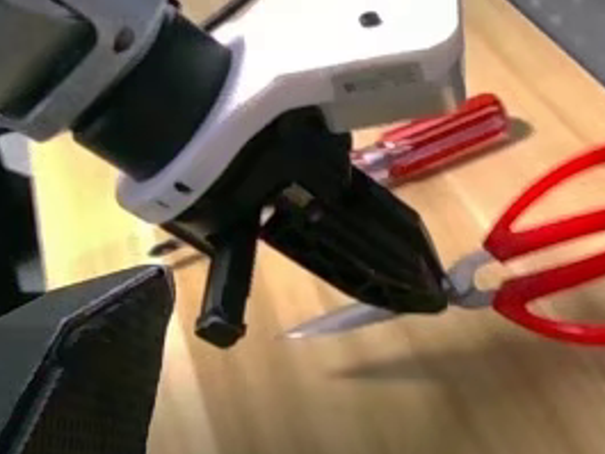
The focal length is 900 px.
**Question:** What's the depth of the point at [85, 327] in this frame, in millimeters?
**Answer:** Estimated at 82 millimeters.

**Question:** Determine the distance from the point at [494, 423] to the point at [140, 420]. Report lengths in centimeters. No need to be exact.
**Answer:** Roughly 24 centimeters.

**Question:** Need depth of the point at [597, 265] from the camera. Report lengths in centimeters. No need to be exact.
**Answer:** I'd estimate 30 centimeters.

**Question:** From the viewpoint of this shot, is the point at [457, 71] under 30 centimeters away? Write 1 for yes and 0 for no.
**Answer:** 1

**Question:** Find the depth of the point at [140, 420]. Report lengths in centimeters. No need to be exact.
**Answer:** Approximately 9 centimeters.

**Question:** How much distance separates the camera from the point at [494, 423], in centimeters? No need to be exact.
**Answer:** Approximately 31 centimeters.

